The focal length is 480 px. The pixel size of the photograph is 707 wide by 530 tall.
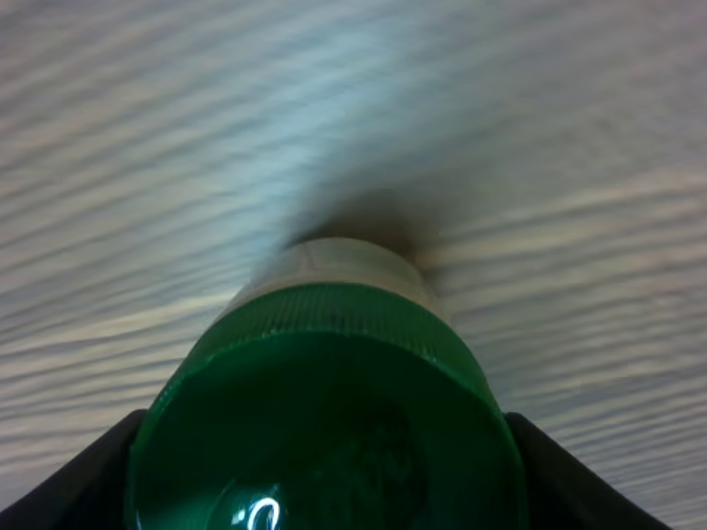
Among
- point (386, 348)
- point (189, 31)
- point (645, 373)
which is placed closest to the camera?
point (386, 348)

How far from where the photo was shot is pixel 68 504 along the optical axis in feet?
0.200

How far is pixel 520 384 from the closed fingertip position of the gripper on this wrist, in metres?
0.107

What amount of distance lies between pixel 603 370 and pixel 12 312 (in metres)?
0.222

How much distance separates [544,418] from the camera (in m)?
0.182

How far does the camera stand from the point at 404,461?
7.2 centimetres

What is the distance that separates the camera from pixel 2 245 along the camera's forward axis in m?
0.172

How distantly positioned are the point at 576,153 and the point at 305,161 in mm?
92

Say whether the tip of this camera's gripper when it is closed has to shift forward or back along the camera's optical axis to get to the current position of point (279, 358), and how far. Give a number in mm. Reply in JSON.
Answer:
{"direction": "back", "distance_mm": 25}

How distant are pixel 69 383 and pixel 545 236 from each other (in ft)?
0.611

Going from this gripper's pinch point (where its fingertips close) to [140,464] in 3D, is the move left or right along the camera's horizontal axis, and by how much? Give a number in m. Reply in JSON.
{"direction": "left", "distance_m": 0.029}

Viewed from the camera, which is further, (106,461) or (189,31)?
(189,31)

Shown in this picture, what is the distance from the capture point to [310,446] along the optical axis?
0.234ft

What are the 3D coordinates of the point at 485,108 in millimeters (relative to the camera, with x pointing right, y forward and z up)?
(44, 160, 52)

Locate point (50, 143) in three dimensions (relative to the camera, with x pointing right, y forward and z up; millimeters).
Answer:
(-107, 164, 43)

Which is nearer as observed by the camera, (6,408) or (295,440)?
(295,440)

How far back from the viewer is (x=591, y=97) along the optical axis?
159 mm

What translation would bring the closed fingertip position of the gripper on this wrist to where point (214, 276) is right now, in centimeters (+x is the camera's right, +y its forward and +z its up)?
(-4.8, 7.8, 3.0)

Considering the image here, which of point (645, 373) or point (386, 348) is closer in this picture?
point (386, 348)

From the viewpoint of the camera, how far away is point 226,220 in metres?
0.169

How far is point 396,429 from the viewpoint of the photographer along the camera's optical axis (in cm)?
7.2

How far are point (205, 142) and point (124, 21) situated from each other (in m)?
0.047

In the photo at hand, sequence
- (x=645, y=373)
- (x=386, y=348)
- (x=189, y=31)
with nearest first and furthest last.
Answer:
(x=386, y=348) < (x=189, y=31) < (x=645, y=373)

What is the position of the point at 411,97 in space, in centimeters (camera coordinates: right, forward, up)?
(1.9, 16.0, 5.6)

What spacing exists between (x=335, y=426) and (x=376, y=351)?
0.013 m

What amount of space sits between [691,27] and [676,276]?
3.22 inches

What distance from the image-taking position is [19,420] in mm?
185
